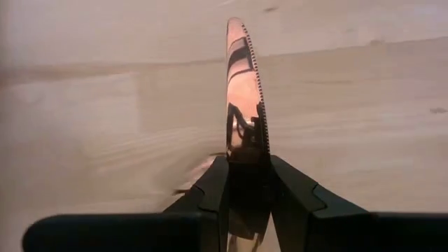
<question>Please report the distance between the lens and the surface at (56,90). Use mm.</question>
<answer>167 mm</answer>
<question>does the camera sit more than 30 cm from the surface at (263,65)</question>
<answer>no</answer>
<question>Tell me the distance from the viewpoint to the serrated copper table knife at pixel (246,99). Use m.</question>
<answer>0.095 m</answer>
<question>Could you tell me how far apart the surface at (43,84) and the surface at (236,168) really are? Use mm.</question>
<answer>166 mm</answer>
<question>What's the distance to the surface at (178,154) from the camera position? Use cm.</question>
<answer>16.3 cm</answer>
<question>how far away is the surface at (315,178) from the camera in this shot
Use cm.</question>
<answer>16.2 cm</answer>
